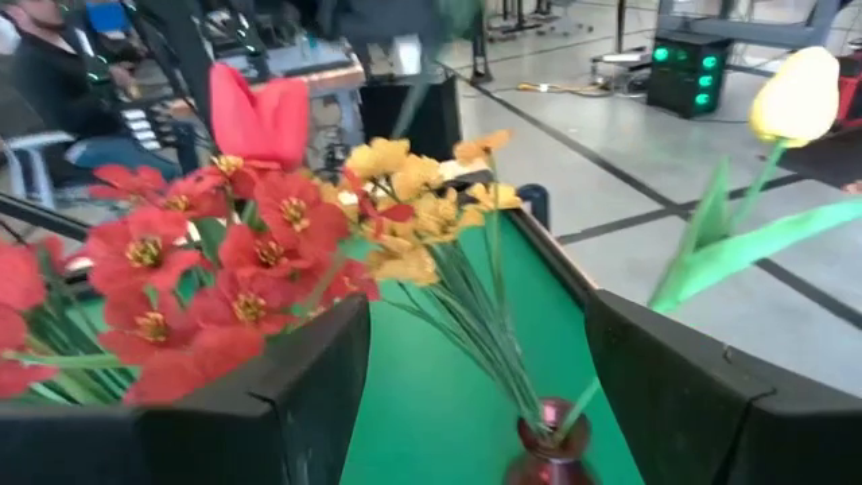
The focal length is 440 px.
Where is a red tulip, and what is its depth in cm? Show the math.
Position in the image: (259, 116)
Edges: (212, 108), (307, 127)
Span in the image = √((307 − 212)² + (127 − 108)²) = 97 px
True span ≈ 4.0 cm
Distance = focal length × true span / span in the image = 440 × 4.0 / 97 = 18.1 cm
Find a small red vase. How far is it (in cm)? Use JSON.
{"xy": [546, 465], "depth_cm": 27.7}
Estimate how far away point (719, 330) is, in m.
1.535
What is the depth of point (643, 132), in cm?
309.2
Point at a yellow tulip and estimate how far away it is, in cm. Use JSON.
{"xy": [795, 107], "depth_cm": 20.8}
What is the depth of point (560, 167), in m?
2.826
